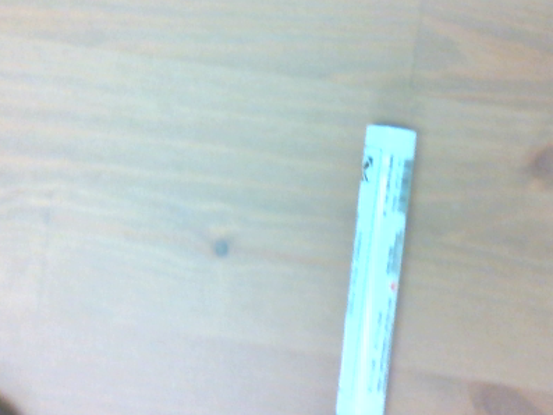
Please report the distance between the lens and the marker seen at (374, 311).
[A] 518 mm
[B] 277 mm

[B]

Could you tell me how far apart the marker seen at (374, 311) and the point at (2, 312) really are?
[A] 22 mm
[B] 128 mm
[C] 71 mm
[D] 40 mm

[B]

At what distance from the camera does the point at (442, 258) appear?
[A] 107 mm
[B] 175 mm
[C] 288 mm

[C]

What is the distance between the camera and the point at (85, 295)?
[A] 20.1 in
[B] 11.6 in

[B]

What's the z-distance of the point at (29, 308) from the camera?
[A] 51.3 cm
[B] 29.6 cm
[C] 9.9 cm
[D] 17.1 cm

[B]

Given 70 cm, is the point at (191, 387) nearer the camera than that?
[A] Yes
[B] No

[A]

